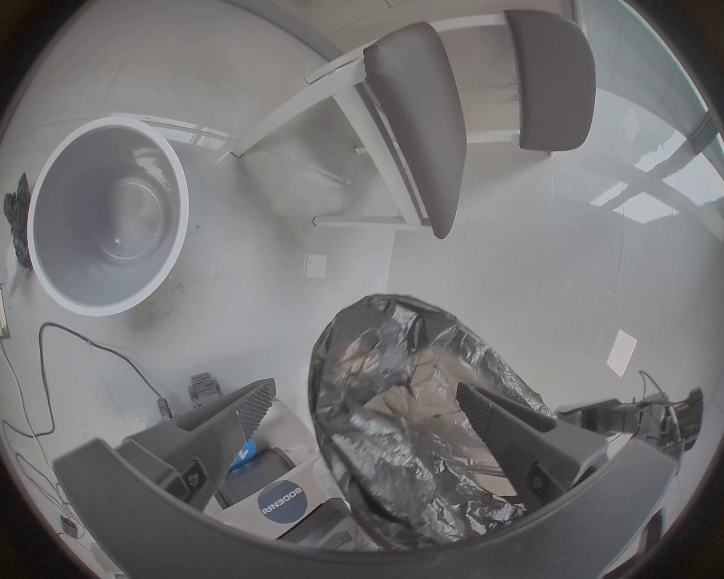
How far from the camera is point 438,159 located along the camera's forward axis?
0.249 metres

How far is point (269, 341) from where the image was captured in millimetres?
613

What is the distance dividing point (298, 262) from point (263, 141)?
38.6cm

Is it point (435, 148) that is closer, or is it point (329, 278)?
point (435, 148)

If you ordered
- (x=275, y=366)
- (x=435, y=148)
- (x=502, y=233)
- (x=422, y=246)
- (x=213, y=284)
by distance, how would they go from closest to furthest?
(x=435, y=148), (x=213, y=284), (x=275, y=366), (x=502, y=233), (x=422, y=246)

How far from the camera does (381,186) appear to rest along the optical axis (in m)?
0.905

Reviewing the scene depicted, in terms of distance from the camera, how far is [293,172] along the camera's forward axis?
1.725 ft

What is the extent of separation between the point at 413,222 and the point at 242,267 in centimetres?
45.9

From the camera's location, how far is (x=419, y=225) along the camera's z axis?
421 mm

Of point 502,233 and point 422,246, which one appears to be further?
point 422,246

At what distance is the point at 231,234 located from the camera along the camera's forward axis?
43.8 cm

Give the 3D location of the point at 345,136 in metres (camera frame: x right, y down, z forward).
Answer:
(-0.061, -0.596, 0.636)

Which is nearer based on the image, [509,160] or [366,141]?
[366,141]

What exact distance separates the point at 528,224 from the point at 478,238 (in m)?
0.250

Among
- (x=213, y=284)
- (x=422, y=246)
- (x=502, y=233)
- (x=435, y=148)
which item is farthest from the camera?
(x=422, y=246)

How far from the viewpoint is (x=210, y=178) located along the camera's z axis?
0.352 meters

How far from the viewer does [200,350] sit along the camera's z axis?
1.393ft

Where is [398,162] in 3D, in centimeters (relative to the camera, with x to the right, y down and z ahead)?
(5.8, -20.0, 27.1)

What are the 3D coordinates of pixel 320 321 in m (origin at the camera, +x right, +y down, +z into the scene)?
(-0.173, 0.132, 0.800)

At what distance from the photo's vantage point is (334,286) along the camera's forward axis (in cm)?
81.5

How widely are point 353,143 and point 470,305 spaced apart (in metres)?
0.920

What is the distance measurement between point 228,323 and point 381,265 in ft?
2.661

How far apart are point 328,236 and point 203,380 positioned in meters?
0.613
